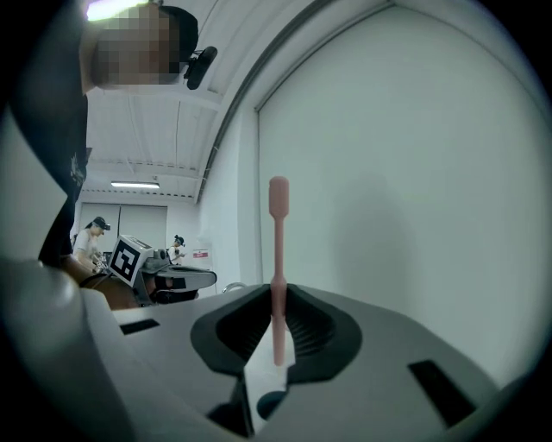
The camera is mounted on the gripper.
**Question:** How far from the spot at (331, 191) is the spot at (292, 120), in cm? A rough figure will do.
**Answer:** 57 cm

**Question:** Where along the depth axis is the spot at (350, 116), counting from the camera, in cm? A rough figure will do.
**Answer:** 41 cm

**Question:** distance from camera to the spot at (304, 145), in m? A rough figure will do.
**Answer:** 0.62 m

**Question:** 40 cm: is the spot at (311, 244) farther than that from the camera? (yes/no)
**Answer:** Yes

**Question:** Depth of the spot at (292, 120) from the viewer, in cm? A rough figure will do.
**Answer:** 70 cm

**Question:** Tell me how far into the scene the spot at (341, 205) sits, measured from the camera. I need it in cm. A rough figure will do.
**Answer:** 46 cm

